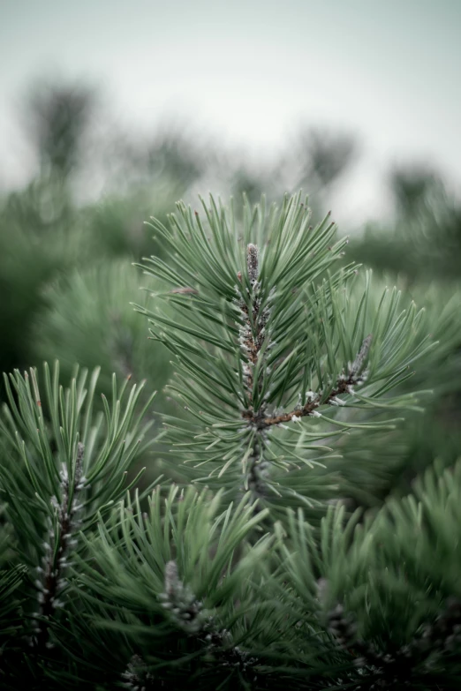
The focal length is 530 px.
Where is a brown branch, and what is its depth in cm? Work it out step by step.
Position in the image: (316, 400)
Edges: (259, 429), (371, 341)
Span in the image = sqrt((371 - 259)**2 + (429 - 341)**2) = 142 px
Actual span ~ 7.8 cm
Distance from the camera = focal length * actual span / span in the image = 530 * 7.8 / 142 = 29.1 cm
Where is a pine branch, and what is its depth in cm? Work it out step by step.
Position in the image: (59, 548)
Edges: (38, 652), (79, 442)
Span in the image = sqrt((79 - 38)**2 + (652 - 442)**2) = 214 px
Actual span ~ 11.6 cm
Distance from the camera = focal length * actual span / span in the image = 530 * 11.6 / 214 = 28.7 cm
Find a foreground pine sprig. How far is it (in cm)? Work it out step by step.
Position in the image: (273, 346)
Edges: (230, 206), (313, 505)
Span in the image = sqrt((313 - 230)**2 + (505 - 206)**2) = 310 px
Actual span ~ 17.4 cm
Distance from the camera = focal length * actual span / span in the image = 530 * 17.4 / 310 = 29.7 cm
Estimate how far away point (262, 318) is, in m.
0.29
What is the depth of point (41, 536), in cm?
30.4
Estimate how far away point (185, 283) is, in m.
0.29
